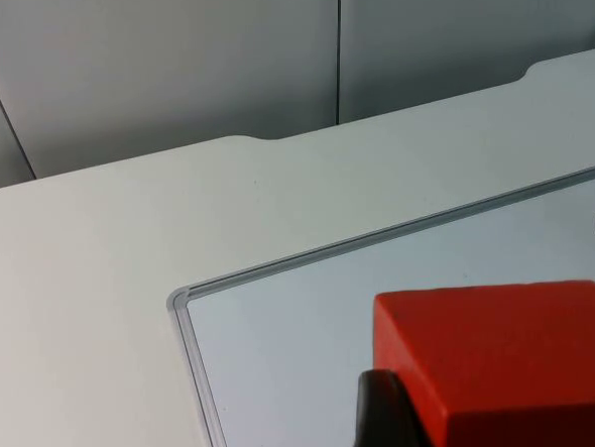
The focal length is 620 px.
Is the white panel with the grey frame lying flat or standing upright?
Lying flat
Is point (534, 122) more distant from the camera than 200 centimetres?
No
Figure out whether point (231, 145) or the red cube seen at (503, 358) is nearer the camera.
Should be the red cube seen at (503, 358).
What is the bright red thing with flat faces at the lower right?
A block
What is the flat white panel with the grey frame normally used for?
Writing or drawing with markers
